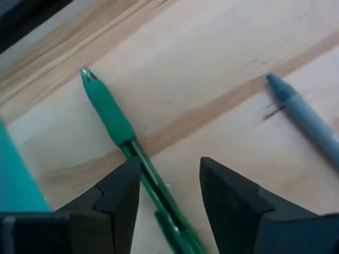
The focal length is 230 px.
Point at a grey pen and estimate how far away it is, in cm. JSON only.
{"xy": [320, 138], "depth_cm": 10.7}
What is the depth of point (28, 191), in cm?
12.1
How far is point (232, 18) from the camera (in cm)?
11.4
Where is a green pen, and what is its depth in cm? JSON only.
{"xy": [110, 112], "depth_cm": 11.6}
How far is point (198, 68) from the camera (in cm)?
11.6
